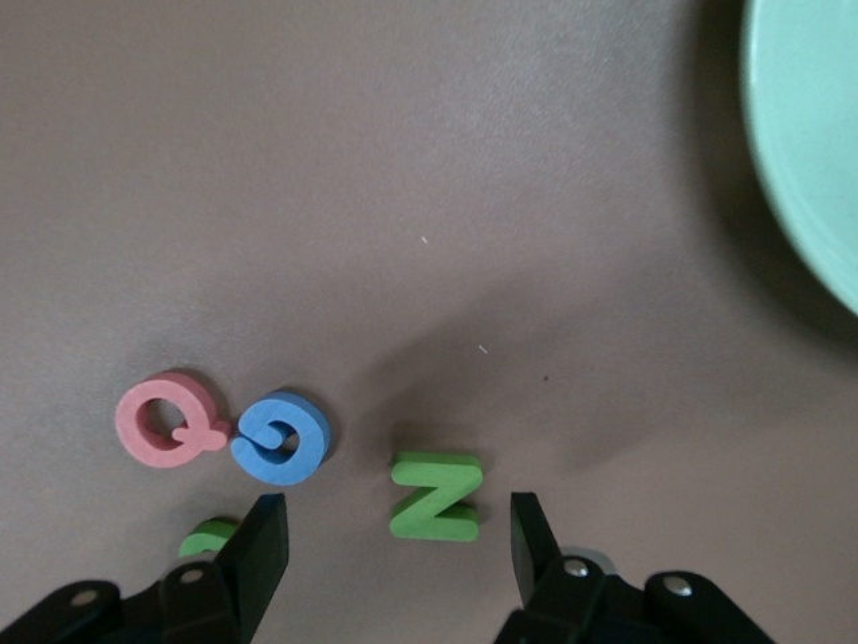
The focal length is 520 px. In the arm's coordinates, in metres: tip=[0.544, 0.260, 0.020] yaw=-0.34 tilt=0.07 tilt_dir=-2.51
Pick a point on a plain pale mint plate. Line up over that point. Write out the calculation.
Plain pale mint plate: pixel (799, 43)
Spot straight below the gripper: (403, 484)
Offset right in the picture ≈ 0.122 m
Offset up in the picture ≈ 0.142 m
Picture right, in the arm's axes = (cos(yaw), sin(yaw)) = (cos(-0.34), sin(-0.34)) = (0.943, -0.333)
Picture up, in the arm's axes = (-sin(yaw), cos(yaw)) = (0.333, 0.943)
Move = offset right × picture right + offset up × picture up = 0.122 × (0.943, -0.333) + 0.142 × (0.333, 0.943) = (0.162, 0.093) m
Target = tip + move = (0.544, 0.260) + (0.162, 0.093) = (0.706, 0.353) m
Length of the move = √(0.162² + 0.093²) = 0.187 m
Lined up before moving (within 0.02 m)? 0.187 ≥ 0.02, so no
